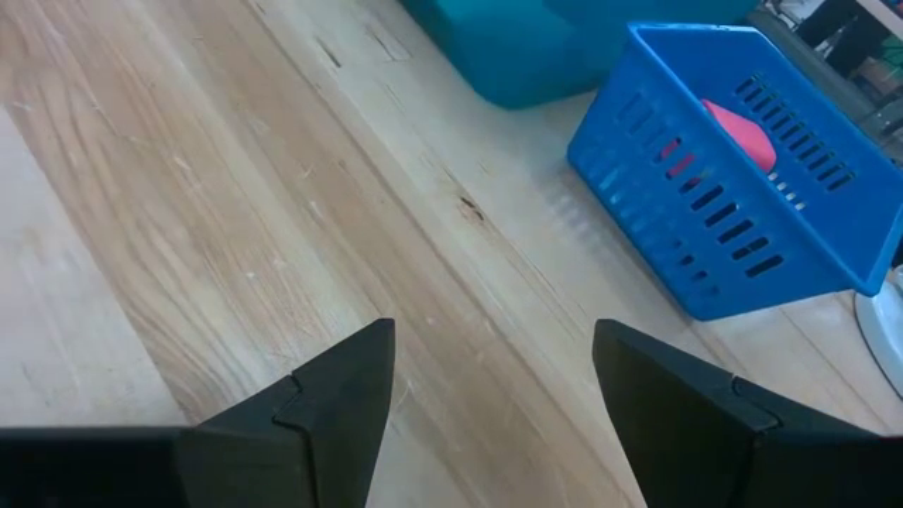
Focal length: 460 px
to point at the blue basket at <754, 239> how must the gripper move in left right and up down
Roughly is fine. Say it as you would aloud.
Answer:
Eighty-seven millimetres right, nine millimetres up
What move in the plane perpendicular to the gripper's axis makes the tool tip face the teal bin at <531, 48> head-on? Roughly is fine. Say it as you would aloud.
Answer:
Nineteen millimetres right, sixty-nine millimetres up
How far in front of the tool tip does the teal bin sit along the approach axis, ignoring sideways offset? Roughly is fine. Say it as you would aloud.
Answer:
Ninety-six millimetres
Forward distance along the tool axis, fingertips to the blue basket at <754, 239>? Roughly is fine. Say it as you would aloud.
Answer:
Forty-six millimetres
